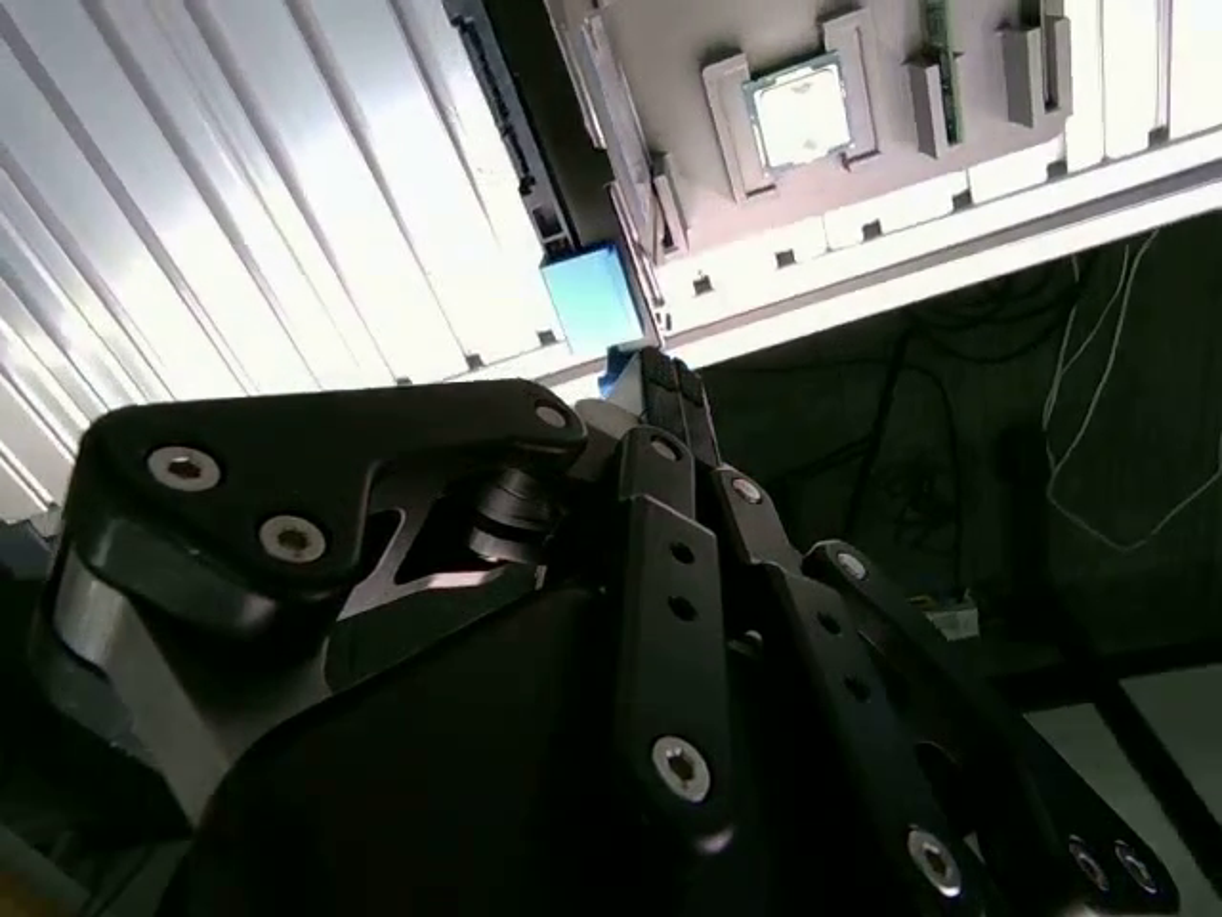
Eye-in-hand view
Tell me if the disk at (x=590, y=297) is wider than 50 millimetres. (Y/N) -> N.
Depth check: which is nearer the camera, the disk at (x=590, y=297) or the square chip at (x=795, y=107)? -> The disk.
